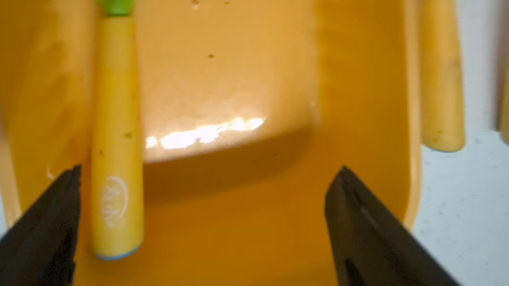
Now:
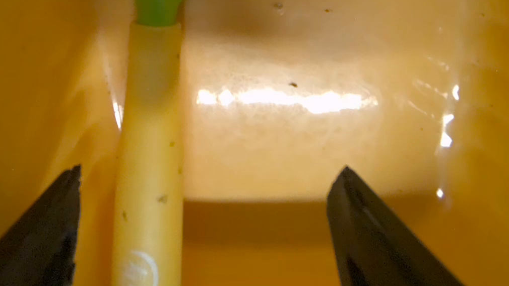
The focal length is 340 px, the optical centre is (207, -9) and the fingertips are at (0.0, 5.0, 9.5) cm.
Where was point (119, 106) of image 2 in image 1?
[88, 84]
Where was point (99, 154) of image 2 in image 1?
[75, 126]
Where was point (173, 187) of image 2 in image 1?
[135, 128]
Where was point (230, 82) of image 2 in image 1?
[168, 58]
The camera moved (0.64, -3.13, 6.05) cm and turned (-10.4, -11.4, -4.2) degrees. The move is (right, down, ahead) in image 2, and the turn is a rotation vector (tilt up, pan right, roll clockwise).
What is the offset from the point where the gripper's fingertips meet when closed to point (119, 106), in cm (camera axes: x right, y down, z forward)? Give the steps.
Same point in image 1: (88, 84)
Lens distortion: small
Without the rotation = (88, 84) rotated by (10.4, 11.4, 4.2) degrees = (159, 11)
Parallax in y = 11 - 106 = -95 px
Pixels from centre = 11 - (-9) = 20 px
Depth = (focal length × move down - pixels from centre × move ahead) / parallax = (340 × (-3.13) - 20 × 6.05) / (-95) = (-1064.2 - 121) / (-95) = -1185.2 / (-95) = 12.5 cm
Right of the camera ≈ -3.2 cm
Down from the camera ≈ 3.9 cm
Offset = (right, down, depth) - fingertips = (-3.2, 3.9, 12.5) - (0.0, 5.0, 9.5) = (-3.2, -1.1, 3.0) cm
Between the fingers? no
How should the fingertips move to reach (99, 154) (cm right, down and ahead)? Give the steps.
Same point in image 1: (75, 126)
Lens distortion: small
Without the rotation = (75, 126) rotated by (10.4, 11.4, 4.2) degrees = (146, 47)
Parallax in y = 47 - 154 = -107 px
Pixels from centre = 47 - (-9) = 56 px
Depth = (focal length × move down - pixels from centre × move ahead) / parallax = (340 × (-3.13) - 56 × 6.05) / (-107) = (-1064.2 - 338.8) / (-107) = -1403 / (-107) = 13.1 cm
Right of the camera ≈ -4.2 cm
Down from the camera ≈ 5.9 cm
Offset = (right, down, depth) - fingertips = (-4.2, 5.9, 13.1) - (0.0, 5.0, 9.5) = (-4.2, 0.9, 3.6) cm
Between the fingers? no
